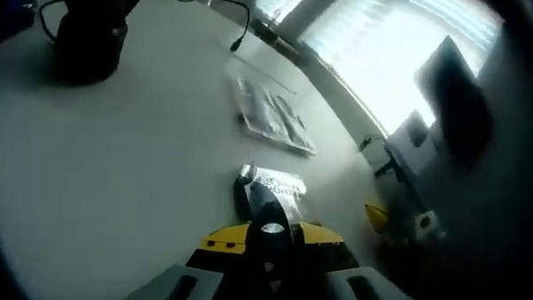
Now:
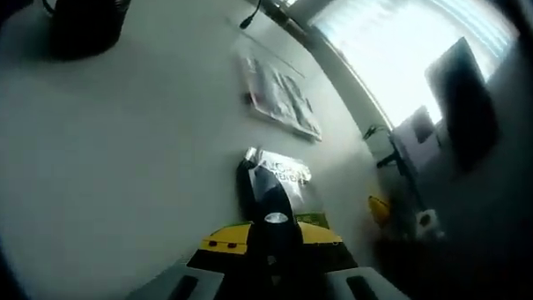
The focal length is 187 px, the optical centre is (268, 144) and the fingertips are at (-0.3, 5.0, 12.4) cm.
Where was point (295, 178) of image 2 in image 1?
[290, 192]
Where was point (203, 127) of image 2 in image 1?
[199, 148]
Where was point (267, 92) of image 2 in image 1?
[258, 112]
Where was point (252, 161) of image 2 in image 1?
[247, 177]
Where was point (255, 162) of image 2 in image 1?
[250, 178]
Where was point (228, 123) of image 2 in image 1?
[222, 144]
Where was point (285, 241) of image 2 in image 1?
[283, 247]
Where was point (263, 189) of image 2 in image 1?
[259, 203]
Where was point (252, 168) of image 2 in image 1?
[247, 184]
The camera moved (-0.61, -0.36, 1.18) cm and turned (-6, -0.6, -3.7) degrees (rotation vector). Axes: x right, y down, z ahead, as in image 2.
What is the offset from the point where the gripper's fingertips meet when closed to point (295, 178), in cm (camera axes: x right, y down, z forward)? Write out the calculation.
Same point in image 1: (290, 192)
Lens distortion: small
With the camera's turn undone = (290, 192) rotated by (6, 0.6, 3.7) degrees = (289, 173)
Shift in x = 289 - 295 = -6 px, too small to triangulate
Depth by eye: about 20.7 cm
Right of the camera = (x - centre x) * depth / focal length = (295 - 268) * 20.7 / 187 = 3.0 cm
Down from the camera = (y - centre y) * depth / focal length = (178 - 144) * 20.7 / 187 = 3.8 cm
Offset = (right, down, depth) - fingertips = (3.0, 3.8, 20.7) - (-0.3, 5.0, 12.4) = (3.3, -1.2, 8.3) cm
Is that point where the fingertips would close? no
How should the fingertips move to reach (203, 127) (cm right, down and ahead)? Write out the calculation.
Same point in image 1: (199, 148)
Lens distortion: small
With the camera's turn undone = (199, 148) rotated by (6, 0.6, 3.7) degrees = (201, 124)
Shift in y = 124 - 127 = -3 px, too small to triangulate
Depth by eye: about 17.1 cm
Right of the camera: about -6.2 cm
Down from the camera: about -1.7 cm
Offset = (right, down, depth) - fingertips = (-6.2, -1.7, 17.1) - (-0.3, 5.0, 12.4) = (-5.9, -6.7, 4.7) cm
Is that point where the fingertips would close? no
